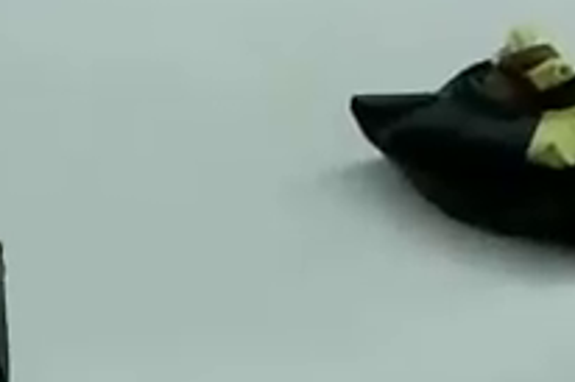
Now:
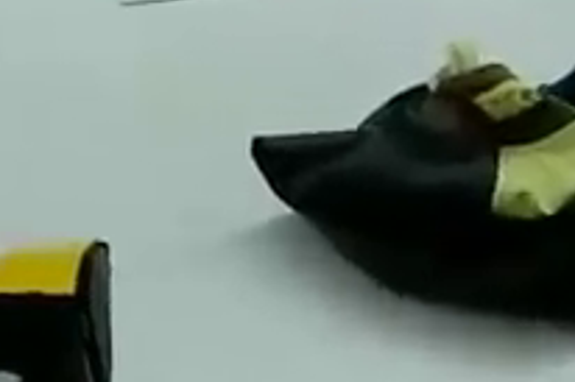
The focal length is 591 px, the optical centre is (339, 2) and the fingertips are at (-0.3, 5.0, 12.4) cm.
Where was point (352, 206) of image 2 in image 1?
[422, 152]
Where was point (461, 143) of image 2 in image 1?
[512, 107]
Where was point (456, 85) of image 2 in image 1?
[513, 61]
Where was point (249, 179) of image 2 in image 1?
[346, 129]
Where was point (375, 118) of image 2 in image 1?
[450, 85]
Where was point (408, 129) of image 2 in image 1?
[472, 96]
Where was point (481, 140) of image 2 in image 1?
[528, 105]
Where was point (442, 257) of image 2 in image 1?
[492, 196]
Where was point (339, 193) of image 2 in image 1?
[410, 142]
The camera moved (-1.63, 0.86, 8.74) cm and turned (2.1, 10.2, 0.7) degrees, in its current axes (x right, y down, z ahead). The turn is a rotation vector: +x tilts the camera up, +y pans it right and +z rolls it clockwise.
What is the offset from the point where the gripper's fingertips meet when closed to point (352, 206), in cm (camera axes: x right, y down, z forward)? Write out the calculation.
In image 1: (422, 152)
Lens distortion: too large to triangulate
Estimated depth ≈ 25.2 cm
Right of the camera ≈ 0.6 cm
Down from the camera ≈ 9.1 cm
From the fingertips = (right, down, depth) − fingertips = (0.6, 9.1, 25.2) − (-0.3, 5.0, 12.4) = (0.9, 4.1, 12.8) cm
If I closed now, would that point be between the fingertips? no
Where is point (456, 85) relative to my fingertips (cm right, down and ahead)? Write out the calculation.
In image 1: (513, 61)
Lens distortion: too large to triangulate
Estimated depth ≈ 32.2 cm
Right of the camera = (x − centre x) × depth / focal length = (456 − 339) × 32.2 / 591 = 6.4 cm
Down from the camera = (y − centre y) × depth / focal length = (85 − 2) × 32.2 / 591 = 4.5 cm
From the fingertips = (right, down, depth) − fingertips = (6.4, 4.5, 32.2) − (-0.3, 5.0, 12.4) = (6.7, -0.5, 19.8) cm
If I closed now, would that point be between the fingertips? no
